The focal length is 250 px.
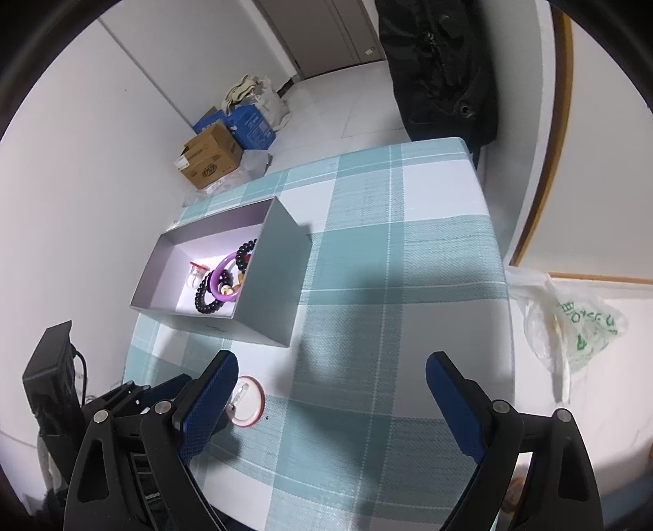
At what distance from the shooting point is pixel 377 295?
17.7cm

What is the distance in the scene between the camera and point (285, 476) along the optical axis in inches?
5.36

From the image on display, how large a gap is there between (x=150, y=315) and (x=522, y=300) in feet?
2.150

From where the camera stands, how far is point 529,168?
210mm

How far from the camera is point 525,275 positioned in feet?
1.198

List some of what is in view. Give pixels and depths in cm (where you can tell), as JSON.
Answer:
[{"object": "black bag", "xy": [441, 61]}, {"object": "red-rimmed badge", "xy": [247, 402], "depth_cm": 17.2}, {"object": "teal checked table", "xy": [400, 253], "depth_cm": 18.5}, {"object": "plastic bag", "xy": [571, 323]}]

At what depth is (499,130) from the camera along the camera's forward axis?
0.287 meters

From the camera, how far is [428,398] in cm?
13.2

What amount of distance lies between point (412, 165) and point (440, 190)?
0.160 feet

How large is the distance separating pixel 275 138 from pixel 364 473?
1.583 m

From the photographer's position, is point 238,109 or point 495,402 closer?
point 495,402

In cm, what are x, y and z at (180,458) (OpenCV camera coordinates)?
(-4.1, 4.7, 4.6)

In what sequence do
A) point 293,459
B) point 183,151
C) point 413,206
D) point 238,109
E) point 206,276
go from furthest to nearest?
point 238,109 → point 183,151 → point 206,276 → point 413,206 → point 293,459

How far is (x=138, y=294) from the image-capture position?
0.218 m

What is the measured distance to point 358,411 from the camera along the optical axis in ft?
0.472

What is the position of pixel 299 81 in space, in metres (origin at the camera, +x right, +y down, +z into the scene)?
(-0.330, -1.958, 1.857)

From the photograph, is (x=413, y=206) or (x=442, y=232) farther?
(x=413, y=206)

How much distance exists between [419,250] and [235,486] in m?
0.238
